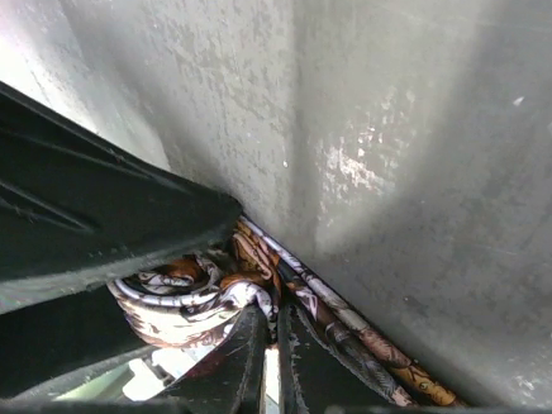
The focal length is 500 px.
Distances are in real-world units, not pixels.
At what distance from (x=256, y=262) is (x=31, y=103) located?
0.074 meters

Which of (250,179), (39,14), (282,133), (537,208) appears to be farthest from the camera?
(39,14)

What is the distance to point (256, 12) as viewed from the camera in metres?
0.079

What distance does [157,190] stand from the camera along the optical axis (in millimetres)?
131

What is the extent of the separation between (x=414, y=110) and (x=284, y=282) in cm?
7.6

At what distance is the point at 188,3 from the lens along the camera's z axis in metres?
0.091

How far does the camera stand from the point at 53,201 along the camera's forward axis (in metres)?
0.124

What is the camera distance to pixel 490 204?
6.7 centimetres

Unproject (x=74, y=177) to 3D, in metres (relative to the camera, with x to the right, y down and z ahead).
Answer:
(-0.052, -0.007, 0.130)

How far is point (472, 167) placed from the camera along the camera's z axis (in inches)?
2.58

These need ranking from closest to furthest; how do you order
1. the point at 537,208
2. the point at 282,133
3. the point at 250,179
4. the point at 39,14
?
the point at 537,208 < the point at 282,133 < the point at 250,179 < the point at 39,14

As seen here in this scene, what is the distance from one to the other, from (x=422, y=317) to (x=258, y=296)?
0.154 feet

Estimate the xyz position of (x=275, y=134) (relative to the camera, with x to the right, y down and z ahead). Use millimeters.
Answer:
(0, -14, 98)

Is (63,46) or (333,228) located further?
(63,46)

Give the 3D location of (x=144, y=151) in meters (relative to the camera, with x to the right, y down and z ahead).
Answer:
(-0.043, -0.018, 0.167)

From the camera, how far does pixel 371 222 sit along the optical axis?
9.2 centimetres

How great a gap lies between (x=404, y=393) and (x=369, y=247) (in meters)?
0.039

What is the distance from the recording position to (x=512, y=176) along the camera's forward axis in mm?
62

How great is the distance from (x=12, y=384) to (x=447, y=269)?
134mm

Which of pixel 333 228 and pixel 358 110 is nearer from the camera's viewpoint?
pixel 358 110

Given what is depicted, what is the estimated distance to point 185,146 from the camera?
137 mm

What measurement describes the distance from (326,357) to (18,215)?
0.082 metres
